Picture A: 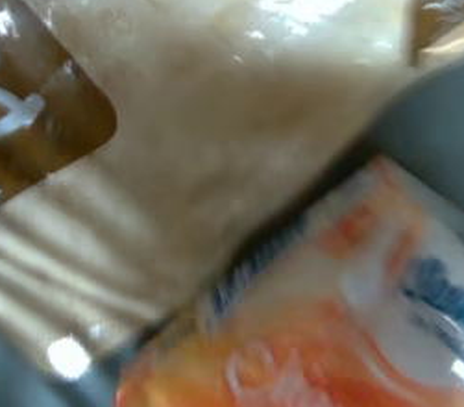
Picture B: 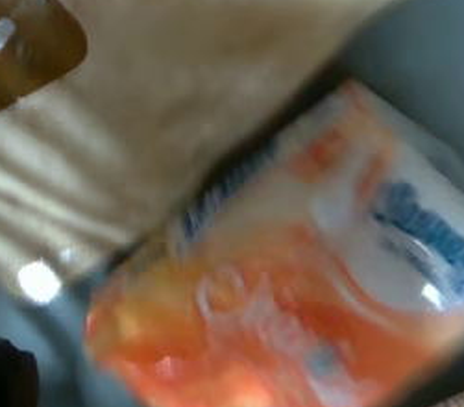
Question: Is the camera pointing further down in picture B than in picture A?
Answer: yes

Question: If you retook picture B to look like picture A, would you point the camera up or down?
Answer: up

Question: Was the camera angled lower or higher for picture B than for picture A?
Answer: lower

